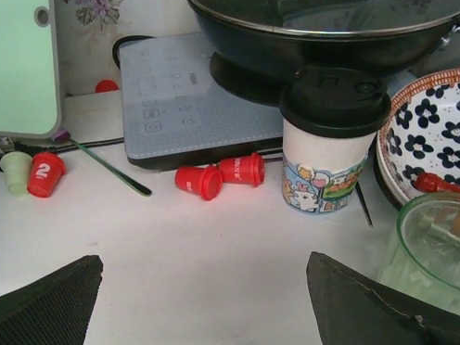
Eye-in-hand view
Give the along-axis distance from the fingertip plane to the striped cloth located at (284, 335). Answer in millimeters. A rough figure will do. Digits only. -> not visible
Locate the green capsule with one point. -> (16, 171)
Say whether the lidded paper cup located at (333, 146) is less than 320 mm from the pincer tips. Return a boolean. -> true
Where in the image do you see the induction cooker, and how far from the camera (in millimeters)? -> (192, 108), 414 mm
